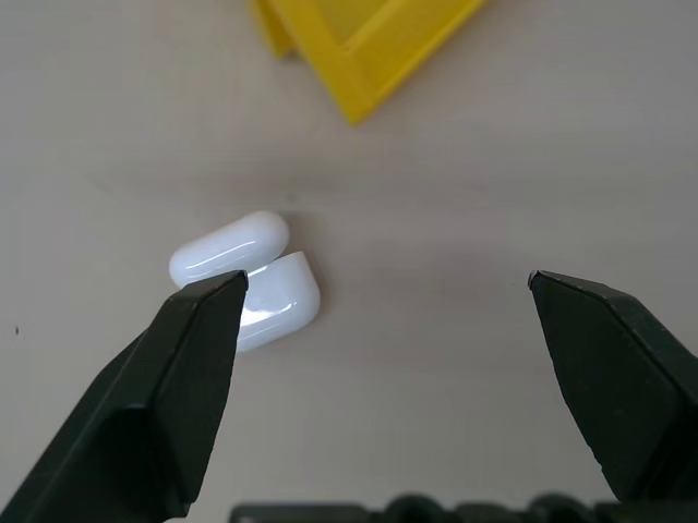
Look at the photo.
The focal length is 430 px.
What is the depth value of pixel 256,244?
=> 160 mm
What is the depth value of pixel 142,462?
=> 62 mm
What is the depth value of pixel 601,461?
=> 74 mm
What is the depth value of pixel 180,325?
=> 70 mm
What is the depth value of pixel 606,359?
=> 74 mm
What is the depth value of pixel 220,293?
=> 82 mm
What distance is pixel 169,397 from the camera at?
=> 61 mm
